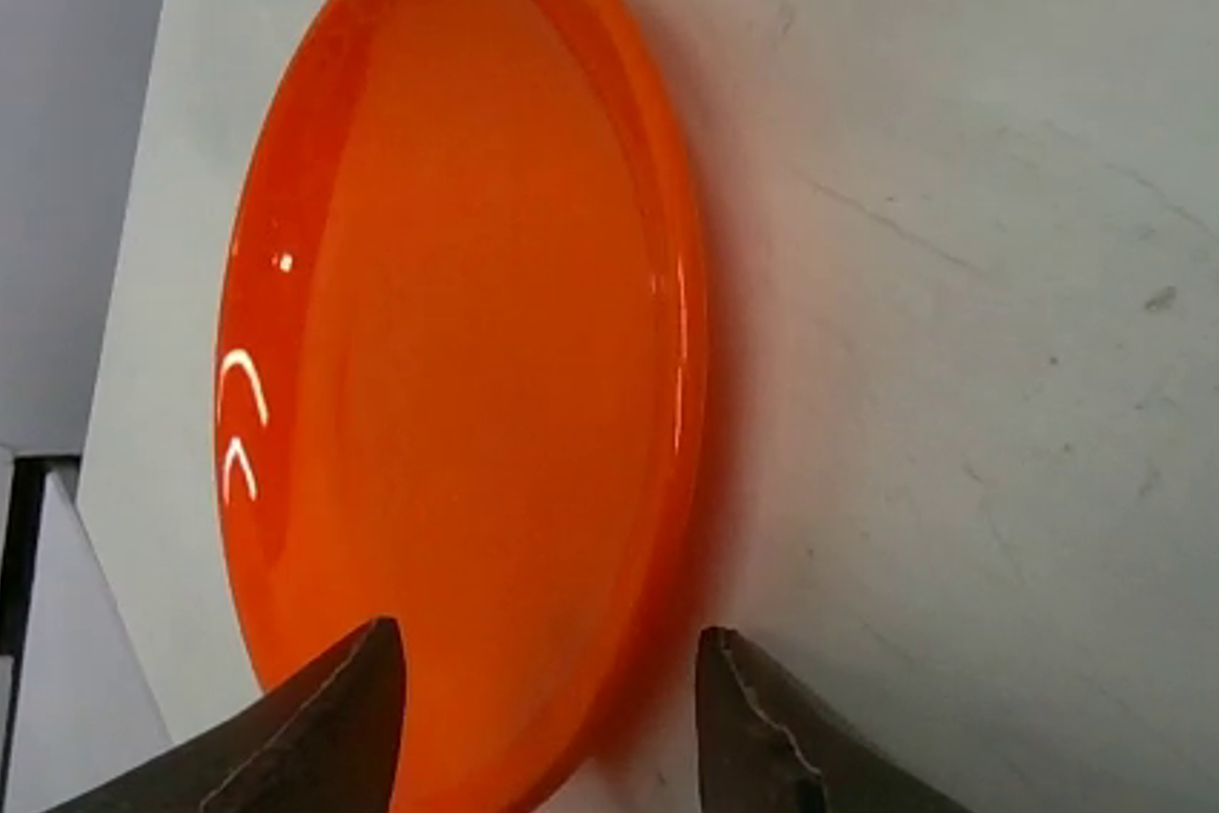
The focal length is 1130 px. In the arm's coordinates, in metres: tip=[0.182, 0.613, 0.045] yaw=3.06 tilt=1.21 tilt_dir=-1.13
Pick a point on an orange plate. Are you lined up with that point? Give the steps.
Orange plate: at (464, 342)
Going straight down, the gripper lands at: (594, 655)
Error right in the image: about -0.041 m
Error up in the image: about 0.051 m
Image right, in the arm's axes = (cos(yaw), sin(yaw)) = (cos(3.06), sin(3.06)) = (-0.997, 0.082)
Image up, in the arm's axes = (-sin(yaw), cos(yaw)) = (-0.082, -0.997)
Move = error right * image right + error up * image up = -0.041 * (-0.997, 0.082) + 0.051 * (-0.082, -0.997) = (0.037, -0.054) m
New position = tip + move = (0.182, 0.613) + (0.037, -0.054) = (0.219, 0.559) m
Distance to move = sqrt(0.037^2 + (-0.054)^2) = 0.065 m
Lined up (within 0.02 m)? 0.065 >= 0.02, so no
